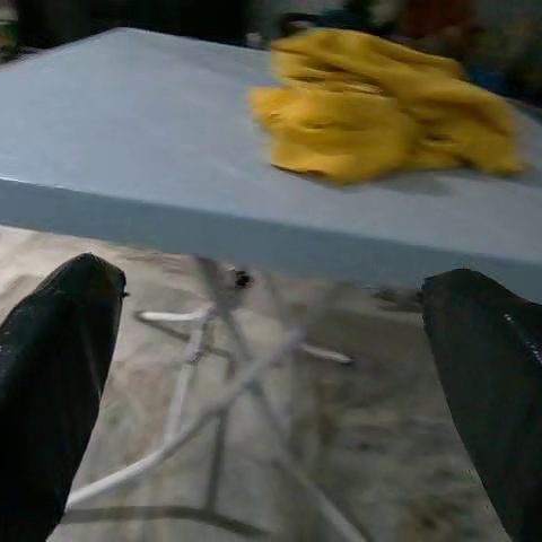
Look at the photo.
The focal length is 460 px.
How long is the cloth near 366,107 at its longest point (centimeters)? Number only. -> 24.4
